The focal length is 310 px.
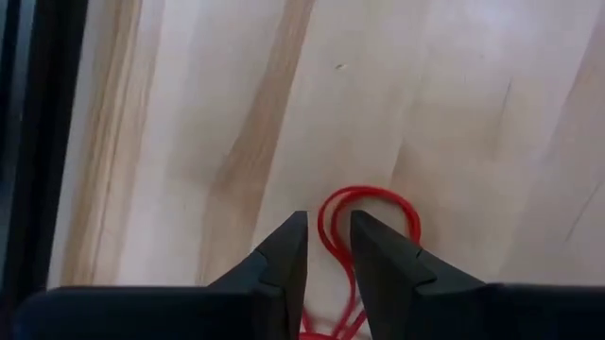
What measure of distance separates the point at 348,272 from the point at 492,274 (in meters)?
0.049

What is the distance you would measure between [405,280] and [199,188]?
8.9 centimetres

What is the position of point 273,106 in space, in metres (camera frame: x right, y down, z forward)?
(-0.012, -0.025, 0.114)

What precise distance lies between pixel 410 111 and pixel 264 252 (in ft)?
0.225

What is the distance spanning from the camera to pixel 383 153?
0.351 feet

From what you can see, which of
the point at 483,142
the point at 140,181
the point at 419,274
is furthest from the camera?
the point at 140,181

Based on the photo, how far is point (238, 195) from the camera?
0.120 meters

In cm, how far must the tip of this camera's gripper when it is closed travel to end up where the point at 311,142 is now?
3.1

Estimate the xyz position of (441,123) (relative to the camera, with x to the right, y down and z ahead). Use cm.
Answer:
(4.6, -1.7, 10.2)

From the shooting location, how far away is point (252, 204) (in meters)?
0.119

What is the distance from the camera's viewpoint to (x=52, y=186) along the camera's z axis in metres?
0.135

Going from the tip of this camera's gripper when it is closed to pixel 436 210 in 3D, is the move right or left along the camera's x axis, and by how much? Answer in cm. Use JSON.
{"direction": "right", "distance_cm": 3.5}

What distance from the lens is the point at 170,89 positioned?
122 mm

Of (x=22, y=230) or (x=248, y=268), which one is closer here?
(x=248, y=268)

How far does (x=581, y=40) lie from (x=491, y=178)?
0.160 feet

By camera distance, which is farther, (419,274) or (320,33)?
(320,33)

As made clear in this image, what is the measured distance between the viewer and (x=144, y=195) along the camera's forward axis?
0.129 m

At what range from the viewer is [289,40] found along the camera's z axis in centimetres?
11.0

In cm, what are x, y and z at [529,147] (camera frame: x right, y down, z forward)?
(7.2, -0.8, 9.7)

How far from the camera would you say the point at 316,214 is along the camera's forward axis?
0.114 m

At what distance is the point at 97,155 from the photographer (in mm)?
132

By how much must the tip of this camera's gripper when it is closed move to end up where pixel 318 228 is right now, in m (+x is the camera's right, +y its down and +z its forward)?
(-0.005, 0.002, 0.004)

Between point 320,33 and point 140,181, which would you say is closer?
point 320,33

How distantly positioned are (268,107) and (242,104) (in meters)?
0.011

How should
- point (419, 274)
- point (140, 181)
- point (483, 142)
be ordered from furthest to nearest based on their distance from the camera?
point (140, 181)
point (483, 142)
point (419, 274)

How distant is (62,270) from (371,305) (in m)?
0.145

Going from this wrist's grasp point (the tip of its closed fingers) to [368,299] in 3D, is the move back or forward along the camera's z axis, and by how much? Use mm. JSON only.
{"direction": "back", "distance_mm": 24}
